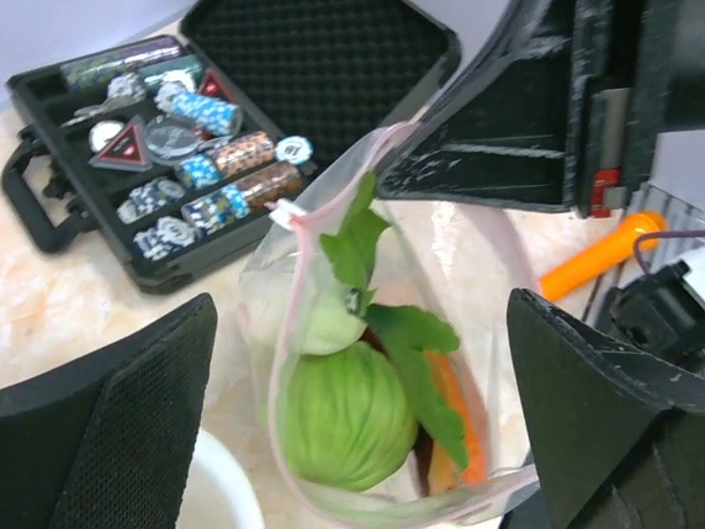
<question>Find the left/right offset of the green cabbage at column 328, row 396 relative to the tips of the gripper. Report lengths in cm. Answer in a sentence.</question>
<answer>Centering the tool tip on the green cabbage at column 328, row 396 calls for a sideways translation of 1.8 cm to the left.</answer>
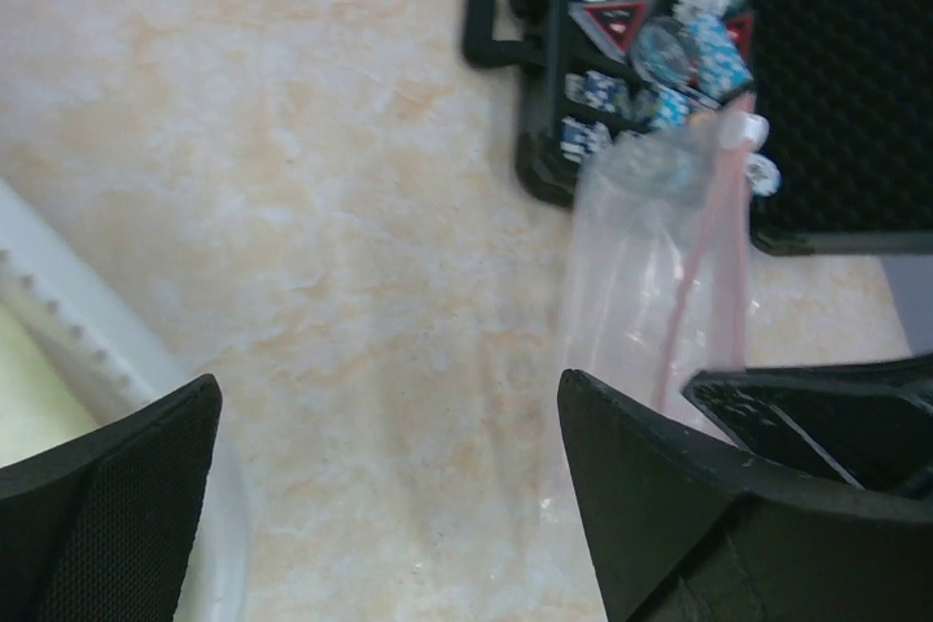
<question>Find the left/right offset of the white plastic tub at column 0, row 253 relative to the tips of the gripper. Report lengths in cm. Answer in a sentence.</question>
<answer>Centering the tool tip on the white plastic tub at column 0, row 253 calls for a sideways translation of 13.3 cm to the left.</answer>
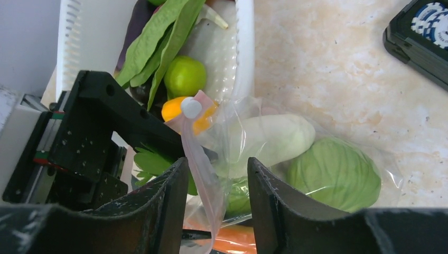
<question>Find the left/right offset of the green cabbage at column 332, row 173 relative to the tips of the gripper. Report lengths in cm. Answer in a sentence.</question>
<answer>Centering the tool tip on the green cabbage at column 332, row 173 calls for a sideways translation of 11.9 cm to the right.</answer>
